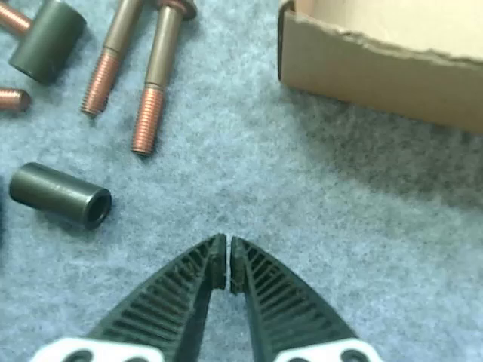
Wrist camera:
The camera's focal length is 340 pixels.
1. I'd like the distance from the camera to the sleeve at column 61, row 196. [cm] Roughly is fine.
13cm.
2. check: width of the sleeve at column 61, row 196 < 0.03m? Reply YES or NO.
YES.
